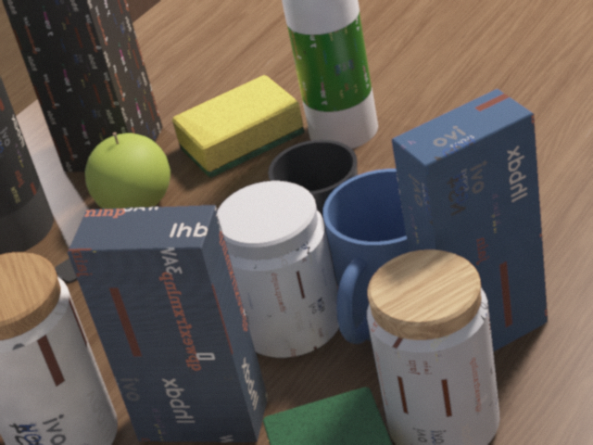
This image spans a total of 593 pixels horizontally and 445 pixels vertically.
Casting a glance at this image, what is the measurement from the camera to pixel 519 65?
44.24 inches

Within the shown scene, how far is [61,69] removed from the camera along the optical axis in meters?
1.043

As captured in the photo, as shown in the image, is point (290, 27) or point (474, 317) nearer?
point (474, 317)

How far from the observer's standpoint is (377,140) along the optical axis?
107.2 cm

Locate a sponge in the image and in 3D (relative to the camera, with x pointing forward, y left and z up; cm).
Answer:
(238, 125), at (106.7, 4.9, 8.2)

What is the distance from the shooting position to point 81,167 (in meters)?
1.109

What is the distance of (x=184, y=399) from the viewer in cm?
81.3

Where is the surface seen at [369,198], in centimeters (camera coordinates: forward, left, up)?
(89.5, -5.2, 1.7)

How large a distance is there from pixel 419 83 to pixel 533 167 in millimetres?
358

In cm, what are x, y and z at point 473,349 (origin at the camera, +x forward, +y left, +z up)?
(73.4, -10.3, -7.4)

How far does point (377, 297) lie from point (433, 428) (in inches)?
3.67

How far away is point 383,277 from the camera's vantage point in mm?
749

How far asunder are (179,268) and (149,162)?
0.291 meters

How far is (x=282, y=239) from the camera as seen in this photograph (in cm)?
82.1

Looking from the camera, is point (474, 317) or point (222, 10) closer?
point (474, 317)

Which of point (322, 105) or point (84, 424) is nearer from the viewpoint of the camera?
point (84, 424)

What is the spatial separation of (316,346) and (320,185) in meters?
0.135

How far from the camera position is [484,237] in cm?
79.4
